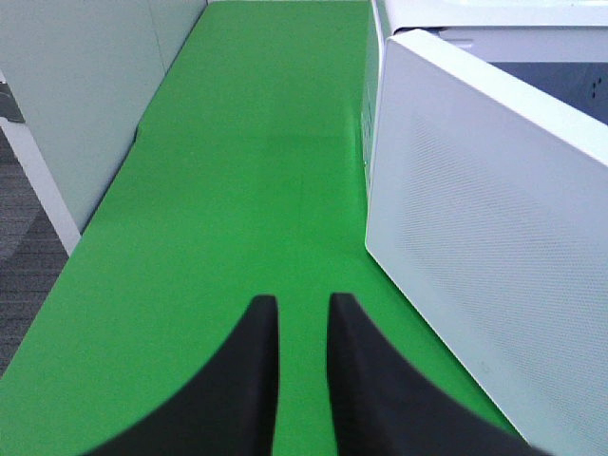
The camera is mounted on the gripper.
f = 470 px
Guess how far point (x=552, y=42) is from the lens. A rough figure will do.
Estimated at 15 in.

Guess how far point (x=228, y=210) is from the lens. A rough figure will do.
Estimated at 24 in.

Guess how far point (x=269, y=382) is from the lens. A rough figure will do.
Estimated at 4 in.

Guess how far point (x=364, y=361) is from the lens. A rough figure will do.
Estimated at 3 in.

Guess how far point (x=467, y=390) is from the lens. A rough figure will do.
Estimated at 16 in.

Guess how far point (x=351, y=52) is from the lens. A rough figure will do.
Estimated at 37 in.

